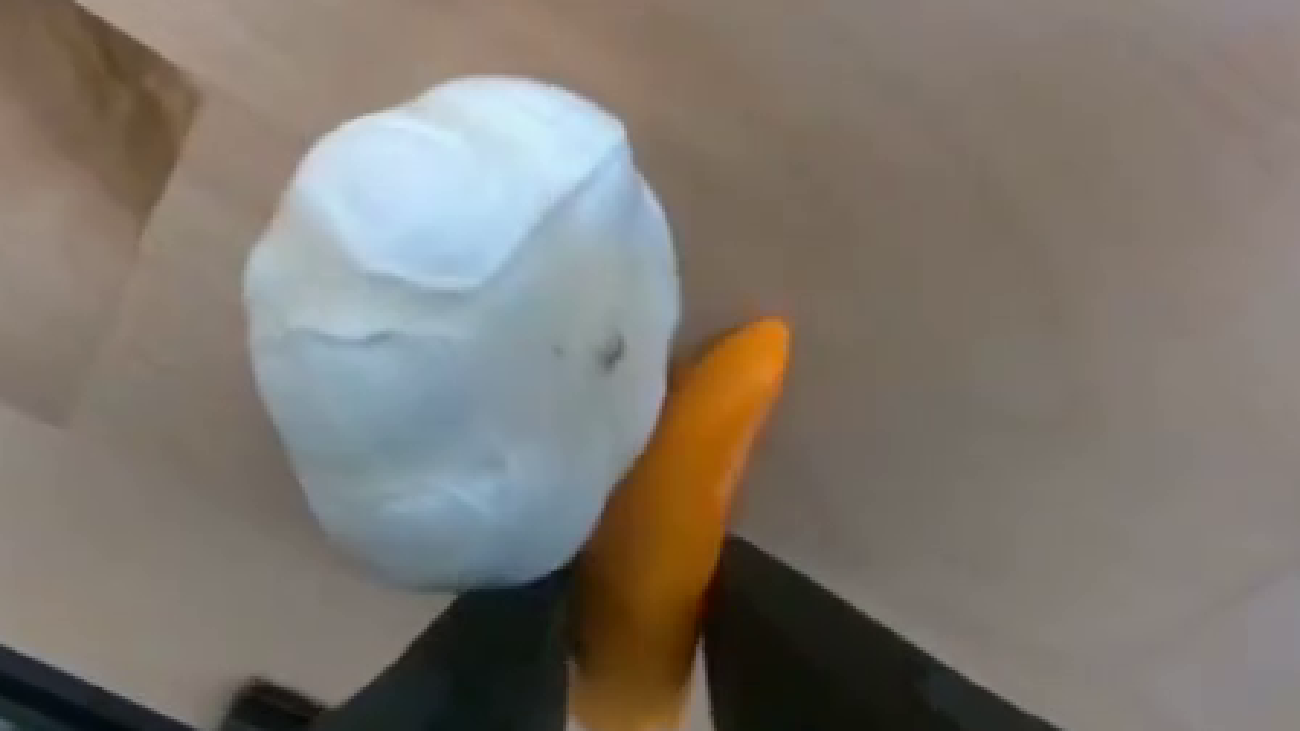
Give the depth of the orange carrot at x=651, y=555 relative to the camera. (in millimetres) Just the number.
90

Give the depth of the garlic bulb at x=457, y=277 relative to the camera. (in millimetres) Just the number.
60

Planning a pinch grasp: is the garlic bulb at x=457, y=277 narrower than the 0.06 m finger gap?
yes

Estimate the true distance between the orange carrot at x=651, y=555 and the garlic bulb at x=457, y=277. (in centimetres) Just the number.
4.1

